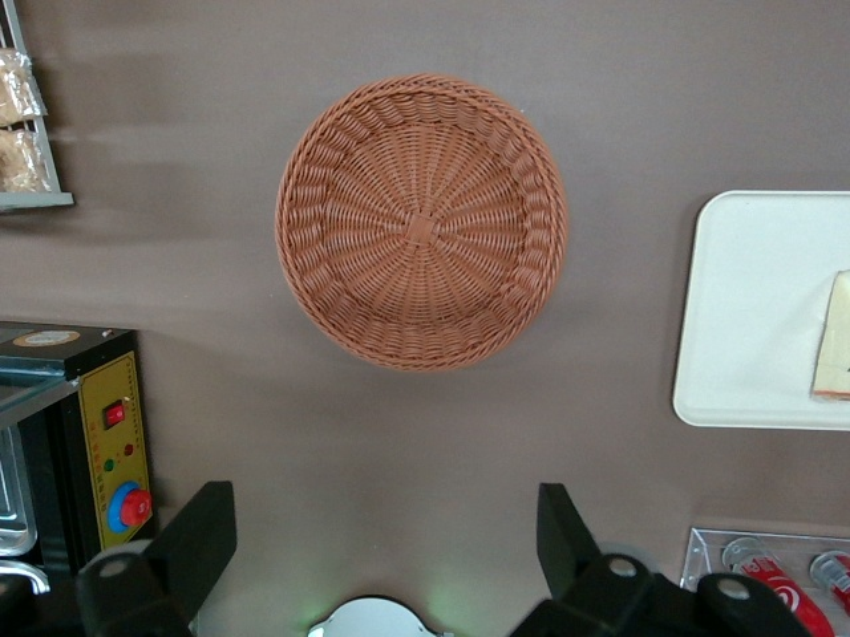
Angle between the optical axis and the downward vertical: 15°
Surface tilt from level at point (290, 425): 0°
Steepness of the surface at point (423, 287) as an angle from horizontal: 1°
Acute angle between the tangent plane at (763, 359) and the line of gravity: 90°
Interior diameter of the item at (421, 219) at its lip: 10.8 inches
